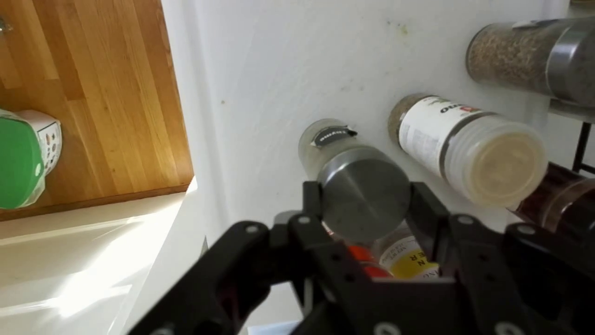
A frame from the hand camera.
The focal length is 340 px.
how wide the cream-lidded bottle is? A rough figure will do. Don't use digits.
forty-four millimetres
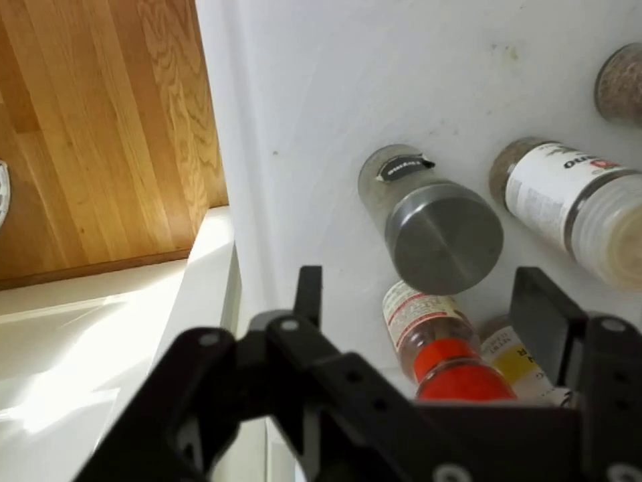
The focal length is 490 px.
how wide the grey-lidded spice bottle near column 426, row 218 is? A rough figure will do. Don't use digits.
forty millimetres
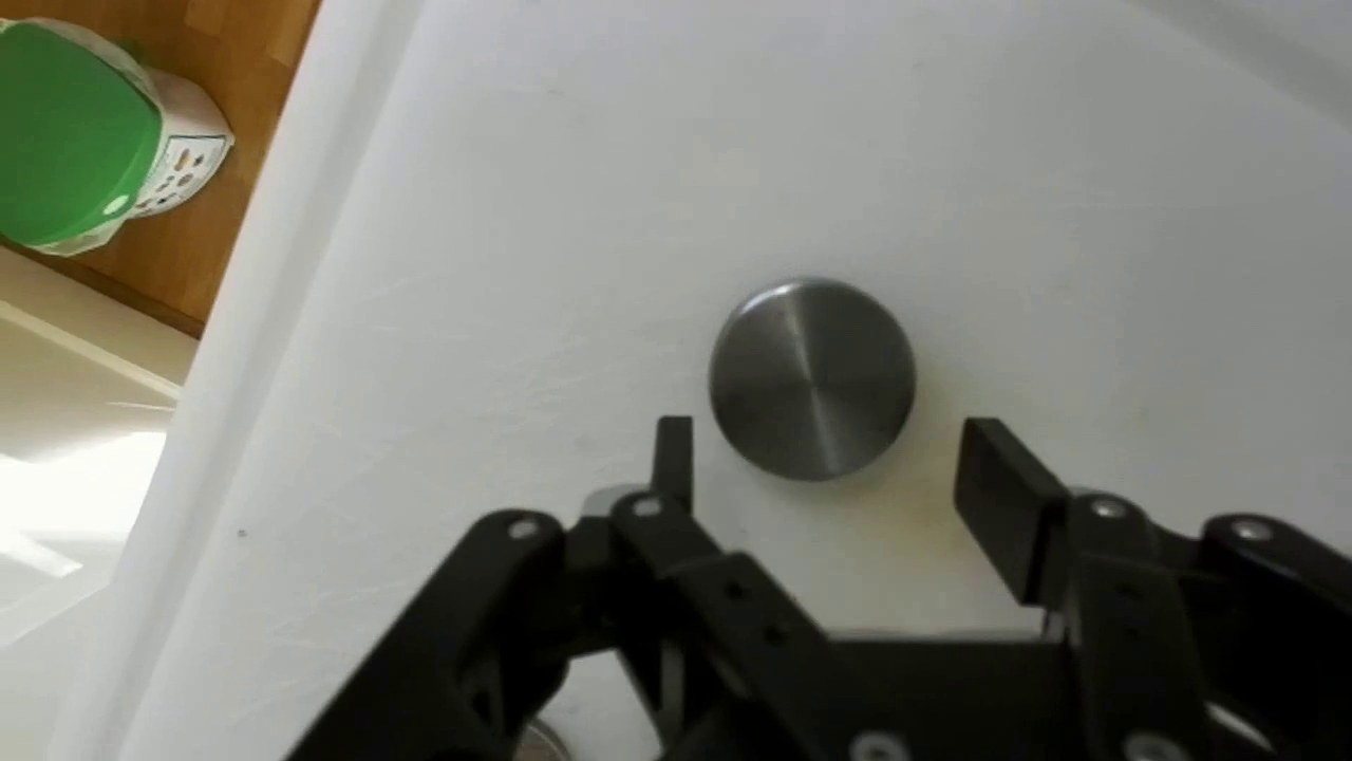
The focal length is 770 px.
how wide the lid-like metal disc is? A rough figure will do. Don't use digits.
forty-four millimetres
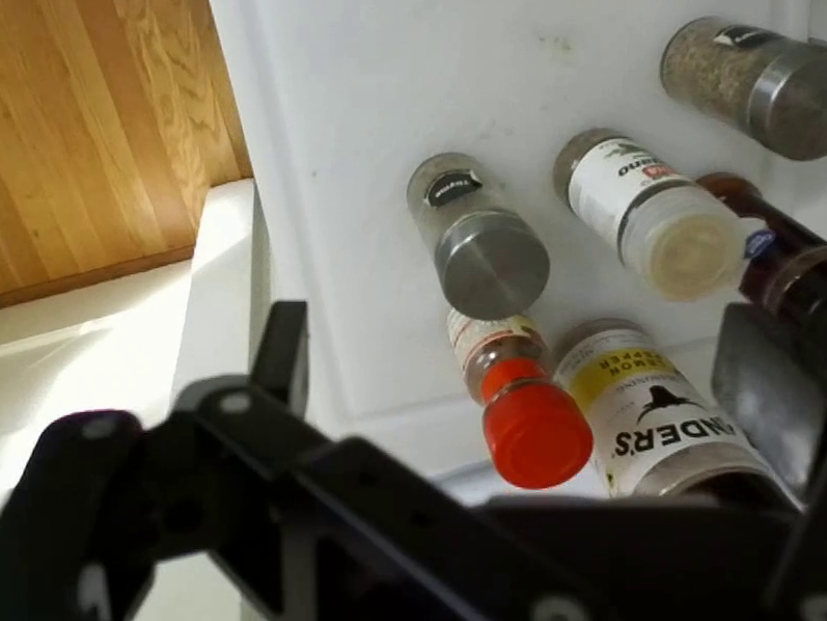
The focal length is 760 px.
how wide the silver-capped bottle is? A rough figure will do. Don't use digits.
thirty-nine millimetres
